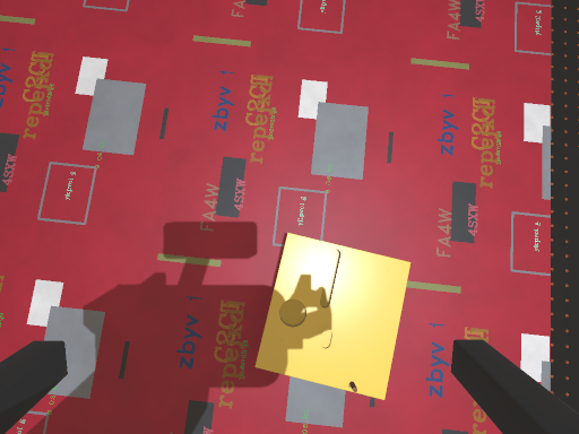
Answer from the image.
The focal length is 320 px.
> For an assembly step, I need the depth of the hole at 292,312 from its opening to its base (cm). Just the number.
1.2
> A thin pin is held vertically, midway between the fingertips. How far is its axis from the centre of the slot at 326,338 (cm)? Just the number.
7.4
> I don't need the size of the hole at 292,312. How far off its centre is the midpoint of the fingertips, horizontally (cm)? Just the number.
3.3
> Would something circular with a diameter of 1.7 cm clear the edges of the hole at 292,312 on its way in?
Yes.
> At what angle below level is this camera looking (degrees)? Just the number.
82
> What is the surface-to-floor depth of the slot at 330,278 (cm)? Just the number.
1.1
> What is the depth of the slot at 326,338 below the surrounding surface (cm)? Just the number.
0.4
